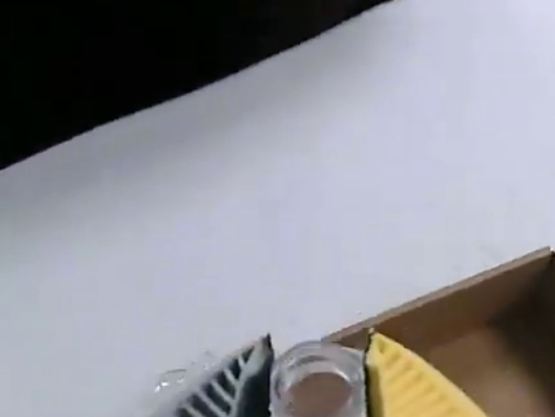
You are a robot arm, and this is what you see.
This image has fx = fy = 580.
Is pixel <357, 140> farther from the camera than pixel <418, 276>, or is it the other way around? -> pixel <357, 140>
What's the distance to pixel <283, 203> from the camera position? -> 35.3 cm
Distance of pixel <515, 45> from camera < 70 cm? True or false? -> true
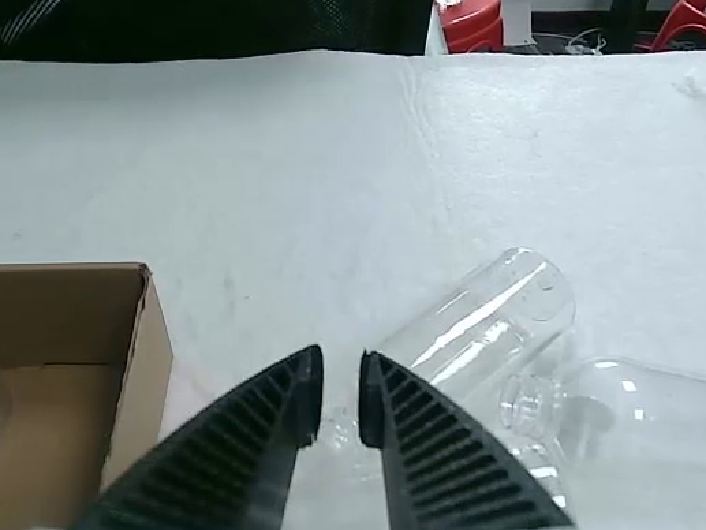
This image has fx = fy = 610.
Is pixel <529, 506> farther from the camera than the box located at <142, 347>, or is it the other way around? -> the box located at <142, 347>
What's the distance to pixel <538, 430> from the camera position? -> 22.7 cm
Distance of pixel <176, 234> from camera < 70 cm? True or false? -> true
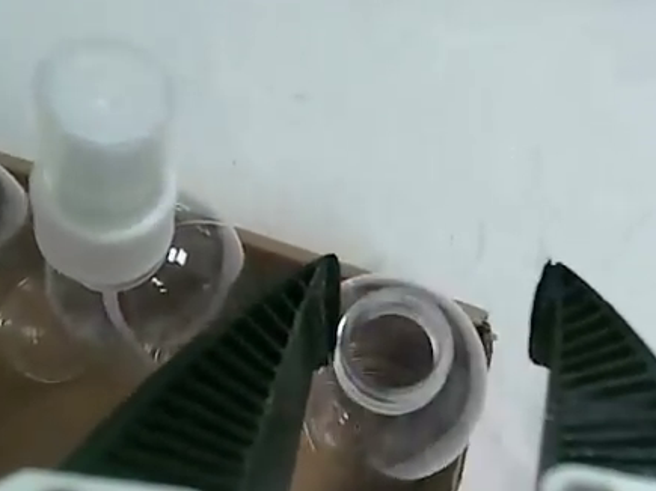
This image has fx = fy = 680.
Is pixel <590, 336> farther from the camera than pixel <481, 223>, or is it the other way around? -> pixel <481, 223>
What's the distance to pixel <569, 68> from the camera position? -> 25.4 cm
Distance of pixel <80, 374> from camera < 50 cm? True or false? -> true
